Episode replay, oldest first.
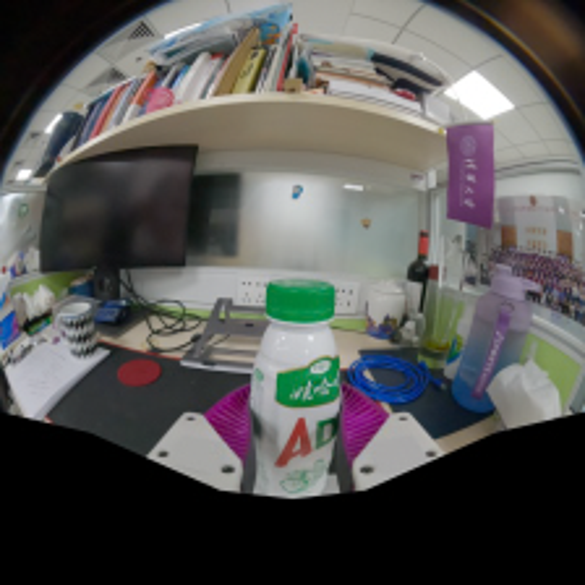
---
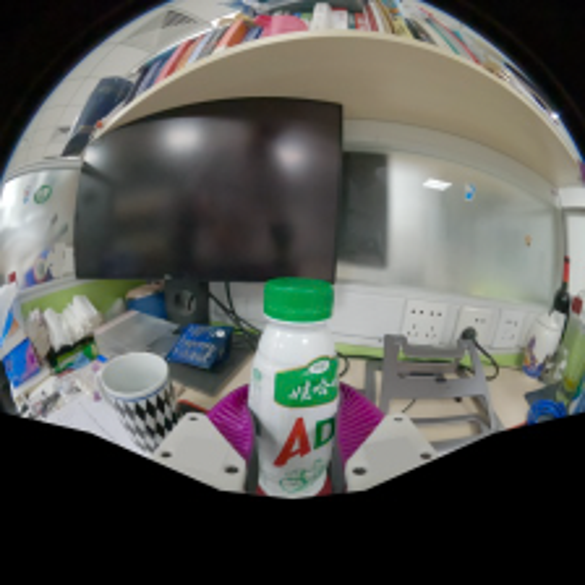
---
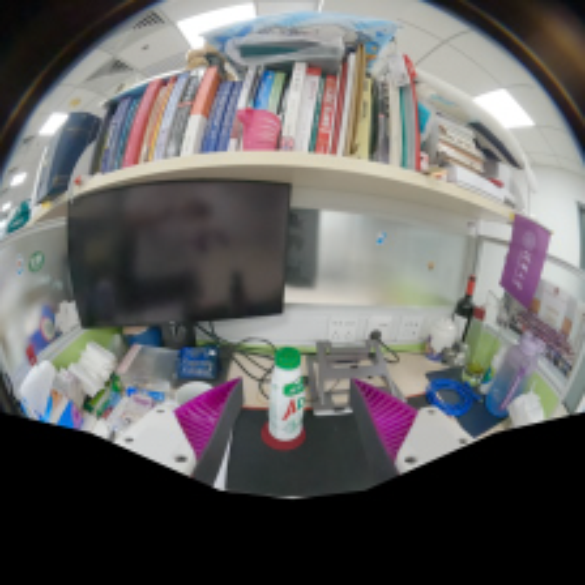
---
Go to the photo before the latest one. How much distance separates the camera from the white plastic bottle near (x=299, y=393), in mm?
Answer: Looks like 95 millimetres.
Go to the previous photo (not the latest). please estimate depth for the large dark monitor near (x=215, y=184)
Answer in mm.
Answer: 310 millimetres from the camera.
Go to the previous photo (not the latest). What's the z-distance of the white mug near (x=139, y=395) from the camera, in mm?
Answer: That's 143 millimetres.
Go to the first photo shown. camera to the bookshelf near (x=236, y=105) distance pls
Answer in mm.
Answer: About 290 millimetres.
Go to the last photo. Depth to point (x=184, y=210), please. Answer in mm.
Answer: Roughly 410 millimetres from the viewpoint.
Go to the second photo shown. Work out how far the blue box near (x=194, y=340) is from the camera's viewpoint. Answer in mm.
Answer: Maybe 370 millimetres.
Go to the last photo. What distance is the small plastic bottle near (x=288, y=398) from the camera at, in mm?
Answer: Roughly 330 millimetres.
